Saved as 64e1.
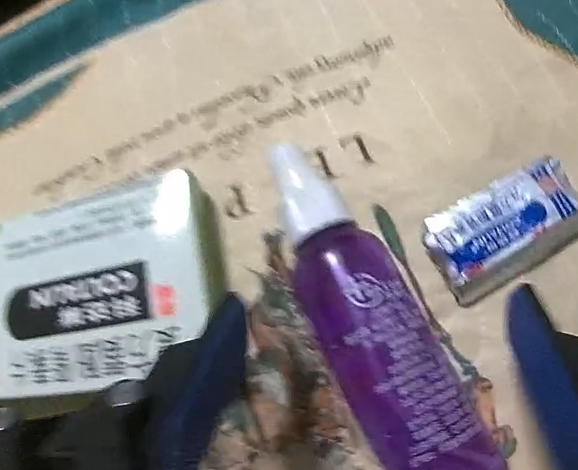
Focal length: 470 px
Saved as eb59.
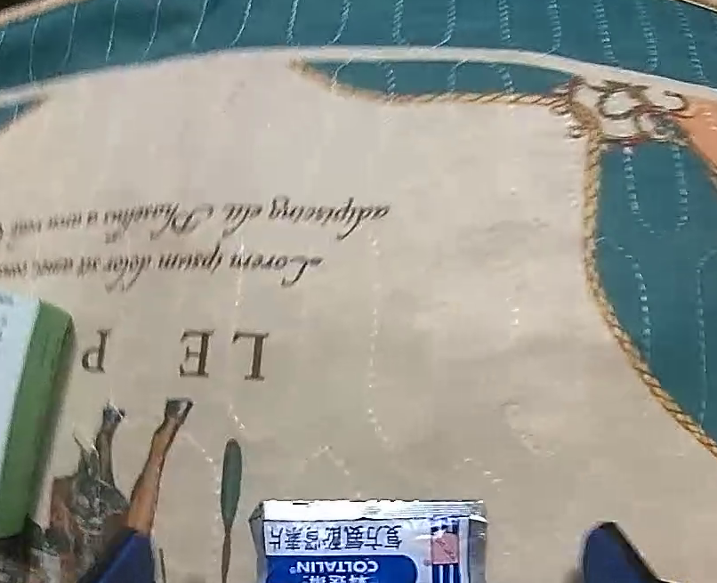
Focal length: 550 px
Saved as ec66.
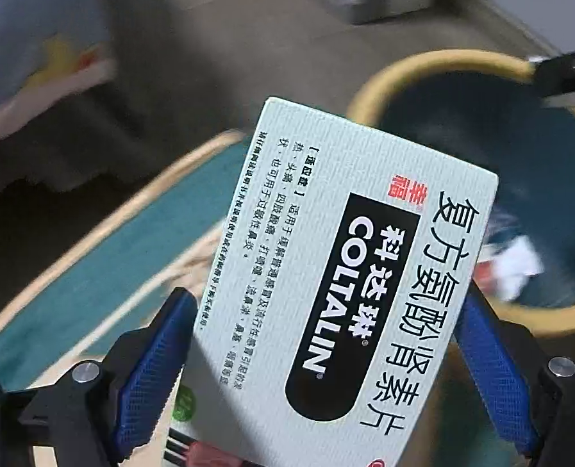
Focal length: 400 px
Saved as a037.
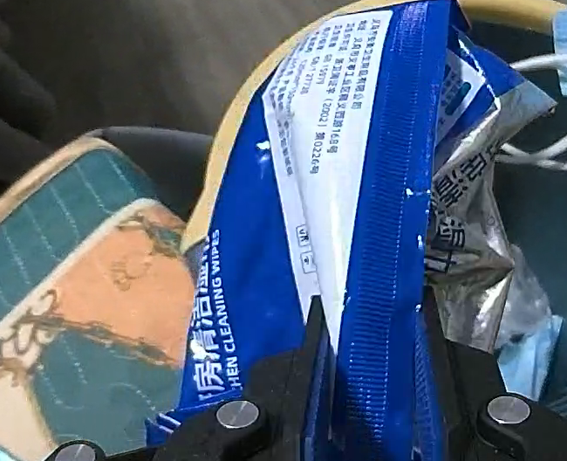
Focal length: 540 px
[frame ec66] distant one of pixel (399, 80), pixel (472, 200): pixel (399, 80)
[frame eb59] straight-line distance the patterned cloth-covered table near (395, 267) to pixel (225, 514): 8.0 centimetres
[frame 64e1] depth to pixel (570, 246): 14.4 centimetres
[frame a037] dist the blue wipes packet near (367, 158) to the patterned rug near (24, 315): 21.2 centimetres
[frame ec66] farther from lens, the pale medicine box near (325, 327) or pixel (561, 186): pixel (561, 186)
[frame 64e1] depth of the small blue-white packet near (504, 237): 14.0 centimetres
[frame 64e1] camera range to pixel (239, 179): 17.4 centimetres
